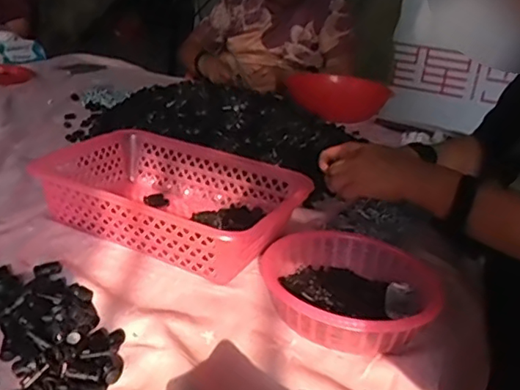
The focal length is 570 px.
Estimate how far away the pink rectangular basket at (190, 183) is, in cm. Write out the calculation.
Edge pixels: (32, 161), (272, 241)
Actual size ~ 31.7 cm
Apparent size = sqrt((272 - 32)**2 + (241 - 161)**2) = 253 px
Depth = focal length * actual size / apparent size = 570 * 31.7 / 253 = 71.4 cm
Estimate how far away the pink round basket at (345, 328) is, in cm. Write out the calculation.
Edge pixels: (258, 260), (442, 306)
Actual size ~ 19.2 cm
Apparent size = sqrt((442 - 258)**2 + (306 - 260)**2) = 190 px
Depth = focal length * actual size / apparent size = 570 * 19.2 / 190 = 57.6 cm
